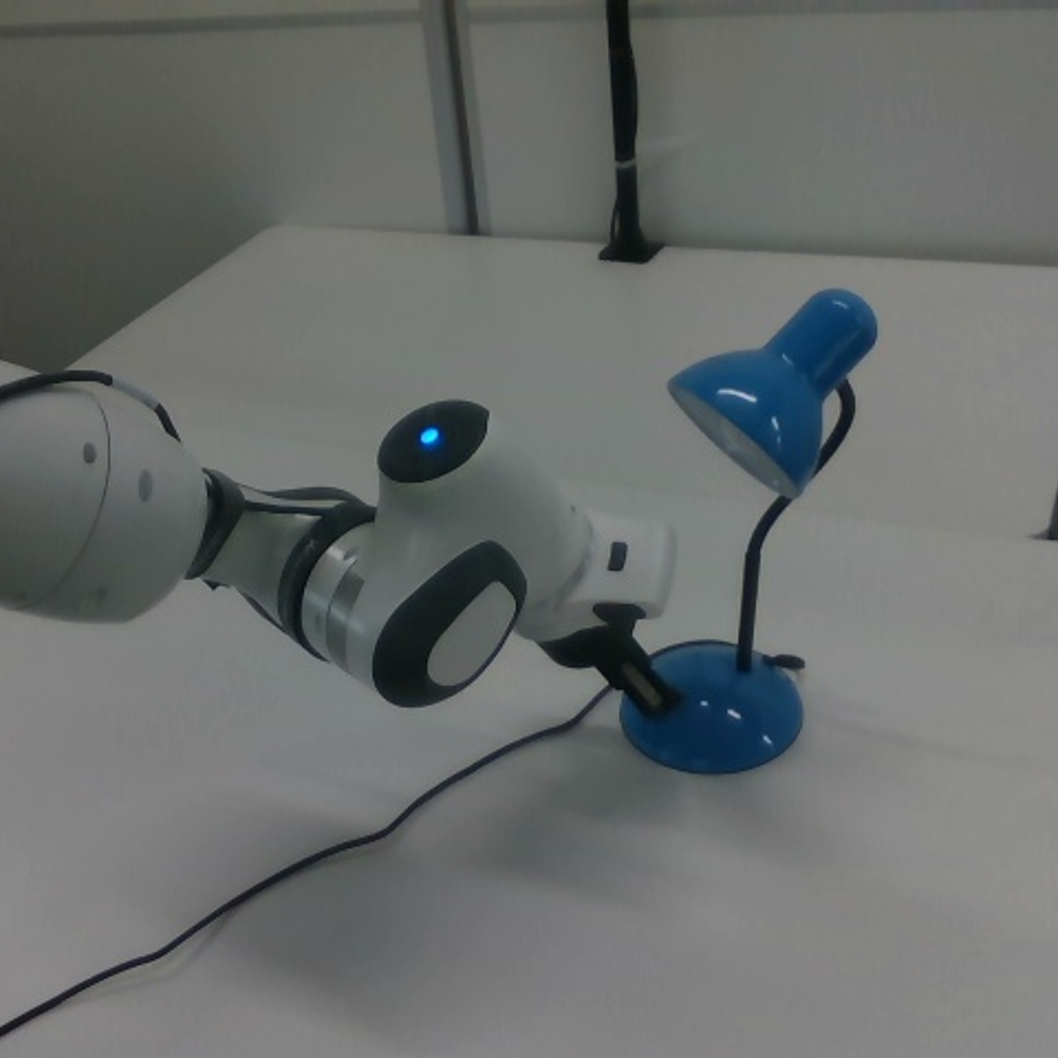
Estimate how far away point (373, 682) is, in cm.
77.9
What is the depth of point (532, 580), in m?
0.825
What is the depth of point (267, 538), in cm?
82.3
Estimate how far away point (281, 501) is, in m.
0.835
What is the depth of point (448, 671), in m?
0.780
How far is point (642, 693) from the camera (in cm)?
92.5
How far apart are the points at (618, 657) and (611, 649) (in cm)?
1.2
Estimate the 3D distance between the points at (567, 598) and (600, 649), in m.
0.076
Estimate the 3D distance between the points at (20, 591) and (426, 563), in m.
0.246
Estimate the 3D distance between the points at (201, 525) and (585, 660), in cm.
35.0
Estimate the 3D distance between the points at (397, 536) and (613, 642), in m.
0.208
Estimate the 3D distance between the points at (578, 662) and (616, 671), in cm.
3.0
